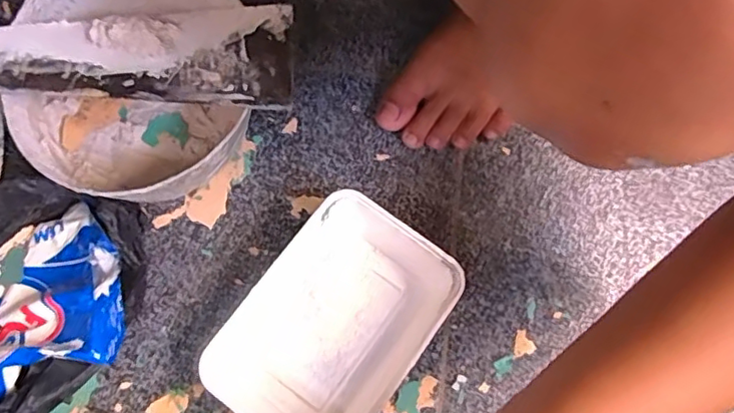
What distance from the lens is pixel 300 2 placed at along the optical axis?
51.7 cm

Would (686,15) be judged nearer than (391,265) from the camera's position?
Yes

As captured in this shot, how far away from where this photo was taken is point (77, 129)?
44.6 centimetres

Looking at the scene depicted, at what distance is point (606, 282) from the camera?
456mm

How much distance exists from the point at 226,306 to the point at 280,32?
20.5cm

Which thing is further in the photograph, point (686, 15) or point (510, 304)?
point (510, 304)

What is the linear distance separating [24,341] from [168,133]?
0.618 feet

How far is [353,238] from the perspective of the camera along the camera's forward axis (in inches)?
17.30

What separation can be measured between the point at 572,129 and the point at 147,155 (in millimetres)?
366

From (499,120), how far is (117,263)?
312 mm

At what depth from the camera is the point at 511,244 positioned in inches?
18.12

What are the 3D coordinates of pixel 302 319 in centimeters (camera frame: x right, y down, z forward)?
(-4.6, 8.1, 41.0)

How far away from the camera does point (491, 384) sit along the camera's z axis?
0.425m

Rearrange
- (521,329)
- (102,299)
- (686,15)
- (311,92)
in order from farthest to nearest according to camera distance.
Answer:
(311,92)
(521,329)
(102,299)
(686,15)

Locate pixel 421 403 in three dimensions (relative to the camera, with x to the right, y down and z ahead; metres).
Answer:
(0.039, 0.143, 0.417)

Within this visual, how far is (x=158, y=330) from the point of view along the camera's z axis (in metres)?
0.417

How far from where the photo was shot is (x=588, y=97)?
151 mm

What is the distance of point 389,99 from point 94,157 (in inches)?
9.34

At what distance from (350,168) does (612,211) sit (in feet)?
0.691

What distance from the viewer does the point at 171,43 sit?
0.404 metres

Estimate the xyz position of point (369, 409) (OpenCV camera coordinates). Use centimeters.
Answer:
(0.1, 13.4, 37.6)

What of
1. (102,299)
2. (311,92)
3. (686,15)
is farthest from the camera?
(311,92)

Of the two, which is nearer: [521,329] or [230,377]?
[230,377]
